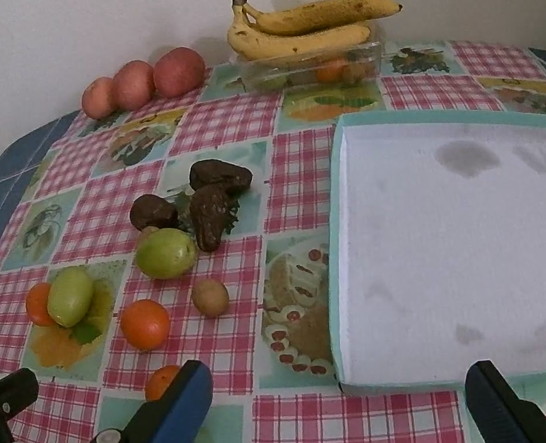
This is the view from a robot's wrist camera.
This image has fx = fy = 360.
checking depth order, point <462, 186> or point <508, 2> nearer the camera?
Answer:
Point <462, 186>.
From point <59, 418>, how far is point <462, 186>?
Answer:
375 millimetres.
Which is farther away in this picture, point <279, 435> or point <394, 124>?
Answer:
Point <394, 124>.
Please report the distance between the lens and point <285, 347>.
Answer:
216 millimetres.
